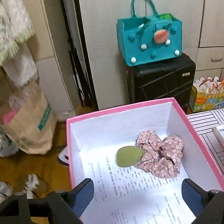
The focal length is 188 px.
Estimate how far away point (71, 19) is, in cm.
89.8
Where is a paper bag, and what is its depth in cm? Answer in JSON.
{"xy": [28, 123], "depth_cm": 84.5}
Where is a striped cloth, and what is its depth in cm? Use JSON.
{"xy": [216, 117], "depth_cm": 46.4}
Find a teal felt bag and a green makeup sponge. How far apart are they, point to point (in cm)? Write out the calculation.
Teal felt bag: pixel (150, 42), depth ≈ 76.9 cm
Green makeup sponge: pixel (129, 156), depth ≈ 35.7 cm
Offset across the image ≈ 47.5 cm
Depth offset = 76.9 − 35.7 = 41.2 cm
Straight-line distance = √(offset across the image² + depth offset²) = √(47.5² + 41.2²) = 62.9 cm
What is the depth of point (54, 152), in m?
1.182
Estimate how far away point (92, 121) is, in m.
0.331
